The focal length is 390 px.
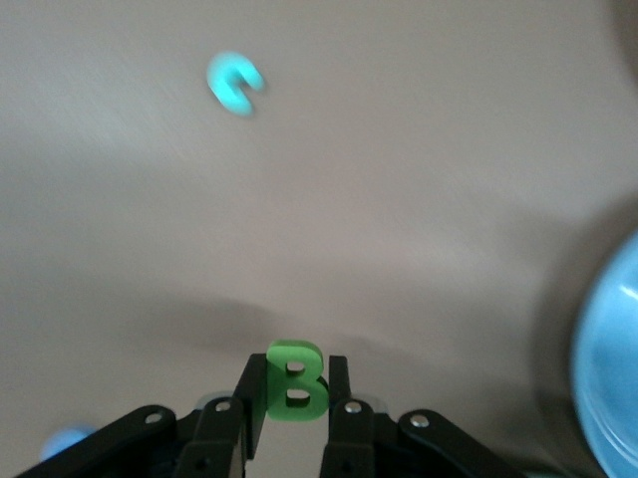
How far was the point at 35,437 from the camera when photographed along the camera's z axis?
0.217 metres

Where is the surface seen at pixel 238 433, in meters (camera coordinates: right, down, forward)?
(-0.022, 0.051, 0.103)

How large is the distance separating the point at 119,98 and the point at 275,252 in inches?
4.58

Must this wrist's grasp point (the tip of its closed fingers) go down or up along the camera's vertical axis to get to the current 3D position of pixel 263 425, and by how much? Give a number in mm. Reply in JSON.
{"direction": "down", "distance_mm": 43}

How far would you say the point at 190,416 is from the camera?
0.121m

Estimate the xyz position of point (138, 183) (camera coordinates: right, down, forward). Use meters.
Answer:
(-0.099, -0.032, 0.207)

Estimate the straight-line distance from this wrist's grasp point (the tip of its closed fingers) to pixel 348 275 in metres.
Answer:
0.073

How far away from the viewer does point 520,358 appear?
22.6 centimetres

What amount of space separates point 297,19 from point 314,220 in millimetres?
107

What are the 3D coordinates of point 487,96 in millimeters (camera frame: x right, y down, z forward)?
(92, -82, 212)

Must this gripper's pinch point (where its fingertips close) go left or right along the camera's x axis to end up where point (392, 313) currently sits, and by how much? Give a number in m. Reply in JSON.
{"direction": "right", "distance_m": 0.050}

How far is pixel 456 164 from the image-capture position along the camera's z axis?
21.5cm

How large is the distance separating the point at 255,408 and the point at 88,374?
0.454 ft

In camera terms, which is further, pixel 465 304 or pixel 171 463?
pixel 465 304

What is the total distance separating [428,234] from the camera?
0.217 metres

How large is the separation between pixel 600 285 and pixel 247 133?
0.718 feet

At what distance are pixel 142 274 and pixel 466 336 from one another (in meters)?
0.186

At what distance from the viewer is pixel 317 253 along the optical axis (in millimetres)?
215

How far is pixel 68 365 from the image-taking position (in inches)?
8.42

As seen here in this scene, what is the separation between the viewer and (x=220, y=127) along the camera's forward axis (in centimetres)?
20.7

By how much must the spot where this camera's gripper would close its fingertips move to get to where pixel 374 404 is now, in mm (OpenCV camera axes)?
(39, 27, 48)

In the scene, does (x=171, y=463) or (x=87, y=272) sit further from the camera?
(x=87, y=272)

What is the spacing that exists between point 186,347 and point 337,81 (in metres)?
0.168

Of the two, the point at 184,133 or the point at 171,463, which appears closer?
the point at 171,463

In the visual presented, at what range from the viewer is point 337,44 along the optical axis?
0.676 ft
